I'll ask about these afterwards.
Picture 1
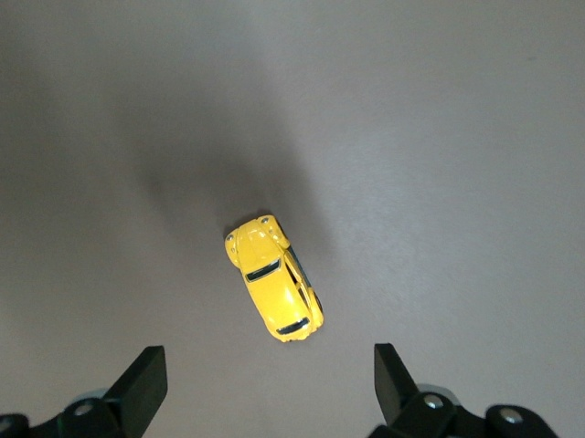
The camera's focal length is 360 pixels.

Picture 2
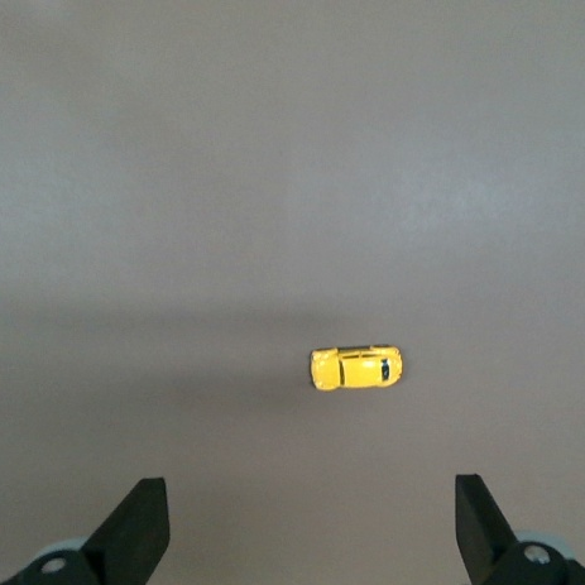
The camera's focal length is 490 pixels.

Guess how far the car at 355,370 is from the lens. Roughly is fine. about 22 inches
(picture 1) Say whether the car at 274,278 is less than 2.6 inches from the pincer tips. no
